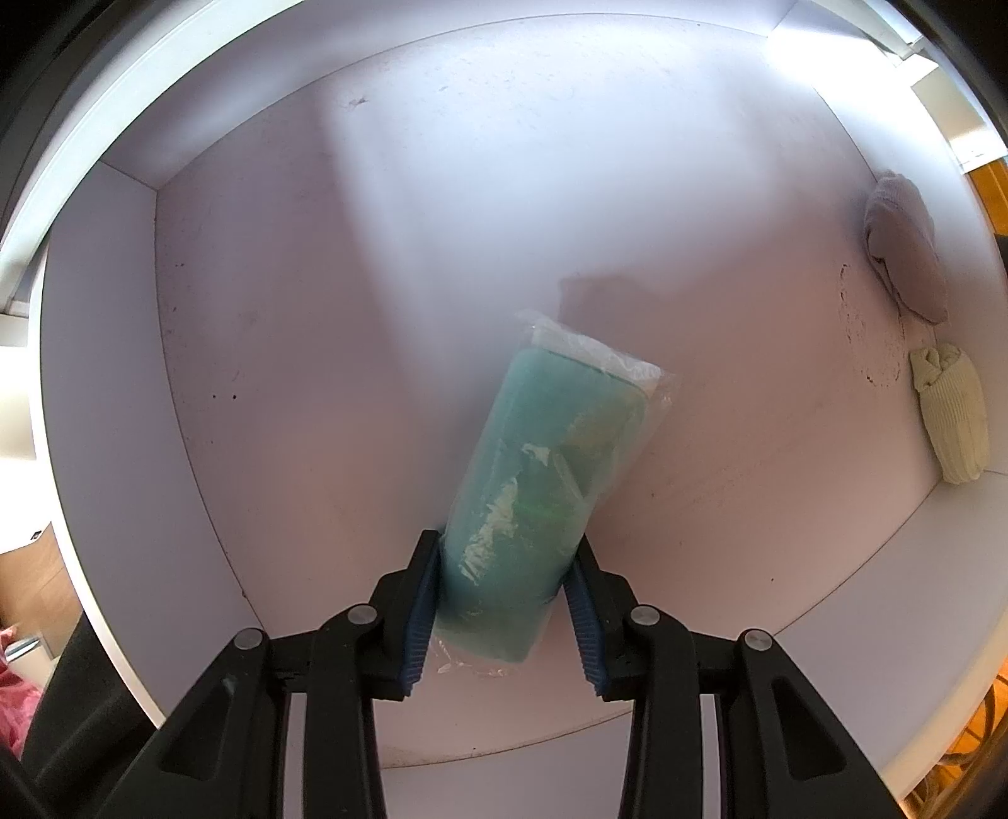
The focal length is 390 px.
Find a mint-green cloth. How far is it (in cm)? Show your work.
Pixel: (565, 422)
Edges: (464, 480), (583, 531)
Size in the image = √((583 - 464)² + (531 - 480)²) = 129 px
True size ≈ 3.5 cm
Distance = focal length · true size / size in the image = 390 · 3.5 / 129 = 10.6 cm
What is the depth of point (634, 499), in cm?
12.6
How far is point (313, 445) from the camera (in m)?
0.12
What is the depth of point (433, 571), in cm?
9.9
